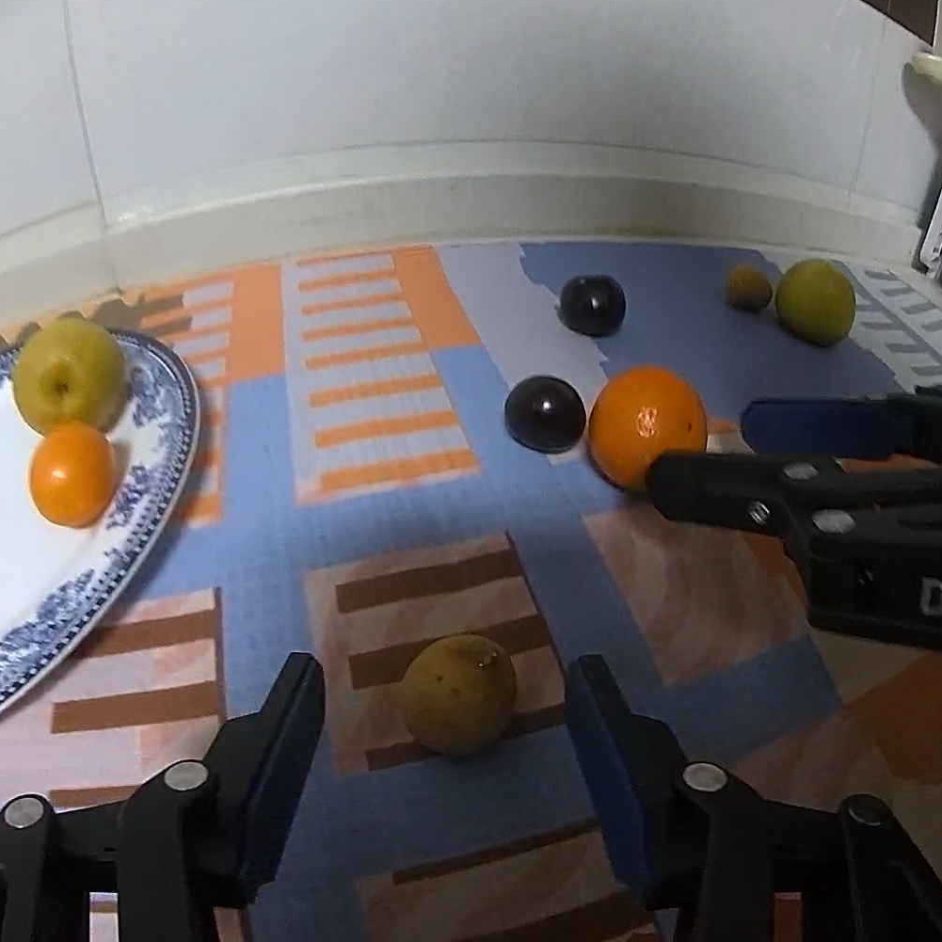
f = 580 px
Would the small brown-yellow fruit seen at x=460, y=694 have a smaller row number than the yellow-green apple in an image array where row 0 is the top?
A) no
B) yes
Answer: A)
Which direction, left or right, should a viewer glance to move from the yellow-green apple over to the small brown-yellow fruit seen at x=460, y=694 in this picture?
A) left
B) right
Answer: B)
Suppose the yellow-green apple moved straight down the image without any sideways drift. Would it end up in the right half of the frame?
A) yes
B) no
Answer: B)
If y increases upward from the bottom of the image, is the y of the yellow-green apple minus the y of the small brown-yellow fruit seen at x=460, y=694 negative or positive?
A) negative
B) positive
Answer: B)
